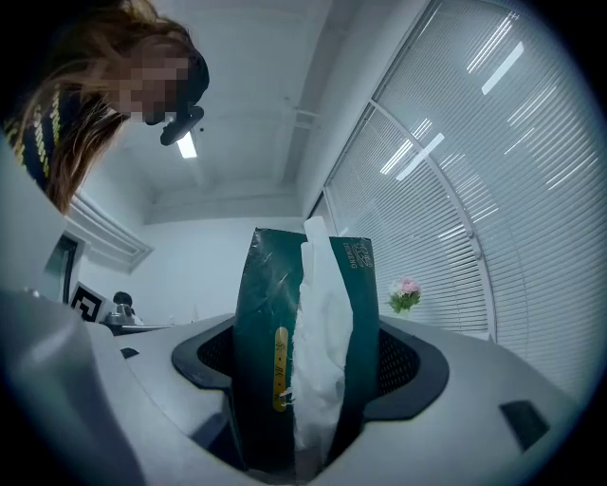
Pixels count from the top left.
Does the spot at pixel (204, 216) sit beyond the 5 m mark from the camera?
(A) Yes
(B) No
B
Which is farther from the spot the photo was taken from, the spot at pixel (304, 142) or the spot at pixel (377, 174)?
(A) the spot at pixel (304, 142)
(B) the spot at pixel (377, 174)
A
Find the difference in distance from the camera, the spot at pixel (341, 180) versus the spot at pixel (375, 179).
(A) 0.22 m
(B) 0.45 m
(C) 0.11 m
B
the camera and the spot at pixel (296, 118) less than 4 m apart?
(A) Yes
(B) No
A
